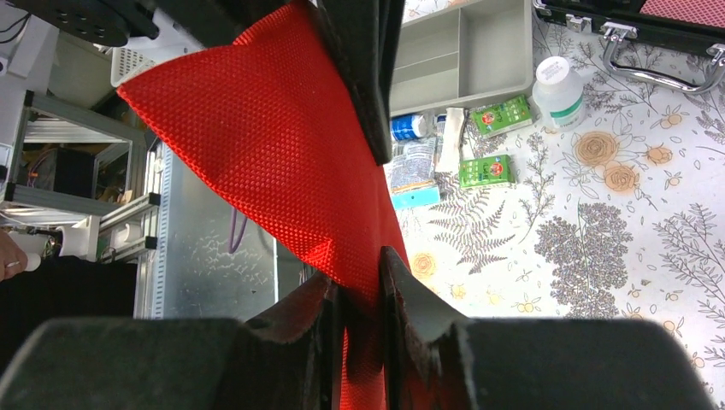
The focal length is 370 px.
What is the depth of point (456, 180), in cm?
47.9
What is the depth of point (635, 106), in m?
0.386
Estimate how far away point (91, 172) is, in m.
2.525
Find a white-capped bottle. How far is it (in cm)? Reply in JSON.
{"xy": [560, 83], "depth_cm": 34.0}
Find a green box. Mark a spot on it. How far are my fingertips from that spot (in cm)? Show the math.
Where the fingertips would meet: at (364, 254), depth: about 14.9 cm
Green box: at (484, 171), depth: about 44.2 cm
Ahead = object depth - fingertip depth = 44.2 - 14.9 = 29.3 cm
Right of the fingertips: about 14.2 cm
Down from the fingertips: about -6.4 cm
Distance = sqrt(ahead^2 + right^2 + down^2) = sqrt(29.3^2 + 14.2^2 + (-6.4)^2) = 33.2 cm
